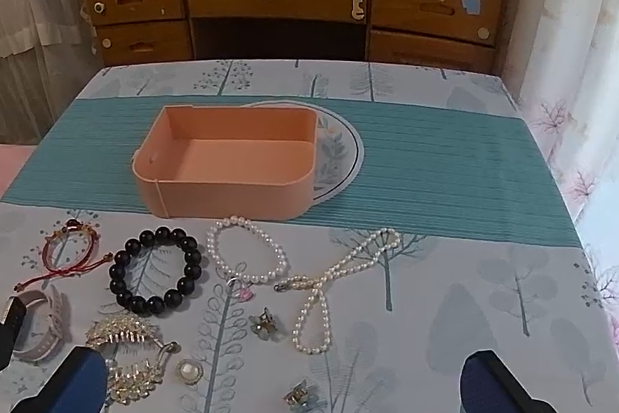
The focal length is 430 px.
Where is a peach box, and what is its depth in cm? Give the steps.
Pixel: (203, 161)
Edges: (133, 159), (314, 164)
Size in pixels = sqrt((314 - 133)**2 + (164 - 159)**2) = 181 px
True size ~ 19.2 cm
Distance from the camera = focal length * true size / size in pixels = 430 * 19.2 / 181 = 45.6 cm
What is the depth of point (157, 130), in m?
0.46
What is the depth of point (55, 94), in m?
1.22
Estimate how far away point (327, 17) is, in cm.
100.5
